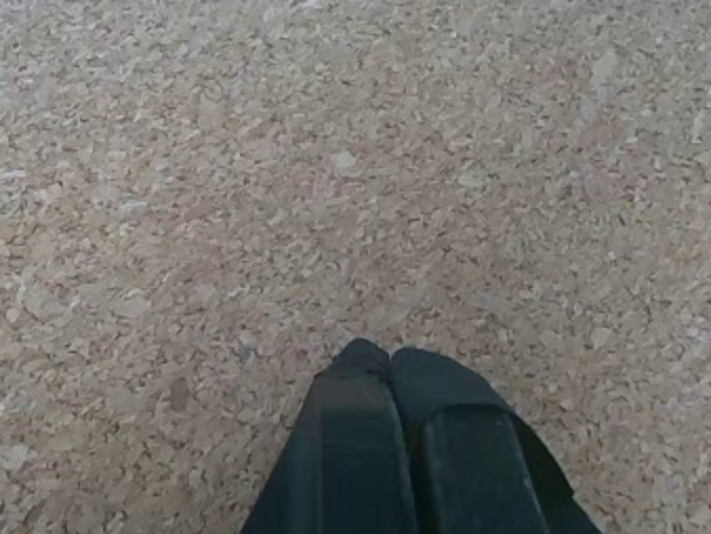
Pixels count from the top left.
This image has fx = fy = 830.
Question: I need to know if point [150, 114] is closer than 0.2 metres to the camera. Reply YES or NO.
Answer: YES

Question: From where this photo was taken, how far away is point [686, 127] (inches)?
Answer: Its depth is about 5.1 inches.

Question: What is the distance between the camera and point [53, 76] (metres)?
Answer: Roughly 0.131 metres from the viewpoint.

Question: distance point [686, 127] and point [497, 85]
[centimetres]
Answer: Best guess: 2.9 centimetres.

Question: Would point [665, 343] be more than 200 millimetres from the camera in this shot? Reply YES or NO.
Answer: NO

